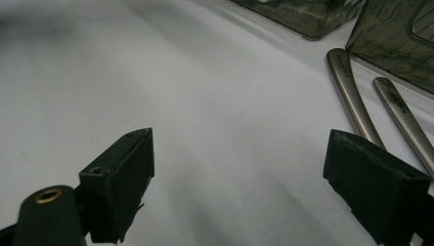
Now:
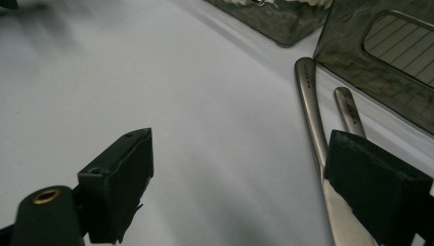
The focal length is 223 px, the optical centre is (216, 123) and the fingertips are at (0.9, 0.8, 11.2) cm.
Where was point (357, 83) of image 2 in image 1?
[398, 73]
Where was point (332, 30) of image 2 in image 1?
[370, 17]
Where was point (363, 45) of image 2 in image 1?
[412, 27]
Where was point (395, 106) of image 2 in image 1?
out of view
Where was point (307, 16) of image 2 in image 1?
[337, 10]
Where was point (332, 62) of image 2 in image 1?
[367, 52]
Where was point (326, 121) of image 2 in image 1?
[369, 109]
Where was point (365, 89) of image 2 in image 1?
[409, 79]
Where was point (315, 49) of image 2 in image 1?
[348, 40]
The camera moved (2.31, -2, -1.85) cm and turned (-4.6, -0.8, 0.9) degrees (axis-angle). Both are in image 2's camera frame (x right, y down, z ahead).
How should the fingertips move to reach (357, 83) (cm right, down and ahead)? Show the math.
Match in image 1: (398, 73)
Lens distortion: small
With the camera's turn undone = (398, 73) rotated by (4.6, 0.8, -0.9) degrees = (406, 50)
Disparity in x = 406 - 357 = 49 px
Pixels from centre = 406 - 216 = 190 px
Depth = (focal length · move right - pixels from centre · move ahead) / disparity = (223 · 2.31 - 190 · (-1.85)) / 49 = (515.13 - (-351.5)) / 49 = 866.63 / 49 = 17.7 cm
Right of the camera ≈ 11.4 cm
Down from the camera ≈ -3.2 cm
Offset = (right, down, depth) - fingertips = (11.4, -3.2, 17.7) - (0.9, 0.8, 11.2) = (10.5, -4.0, 6.5) cm
Is that point where the fingertips would close? no
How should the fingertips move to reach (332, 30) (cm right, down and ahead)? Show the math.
Match in image 1: (370, 17)
Lens distortion: small
With the camera's turn undone = (370, 17) rotated by (4.6, 0.8, -0.9) degrees = (380, -10)
Disparity in x = 380 - 332 = 48 px
Pixels from centre = 380 - 216 = 164 px
Depth = (focal length · move right - pixels from centre · move ahead) / disparity = (223 · 2.31 - 164 · (-1.85)) / 48 = (515.13 - (-303.4)) / 48 = 818.53 / 48 = 17.1 cm
Right of the camera = (x - centre x) · depth / focal length = (332 - 216) · 17.1 / 223 = 8.9 cm
Down from the camera = (y - centre y) · depth / focal length = (30 - 123) · 17.1 / 223 = -7.1 cm
Offset = (right, down, depth) - fingertips = (8.9, -7.1, 17.1) - (0.9, 0.8, 11.2) = (8.0, -7.9, 5.9) cm
Is that point where the fingertips would close? no
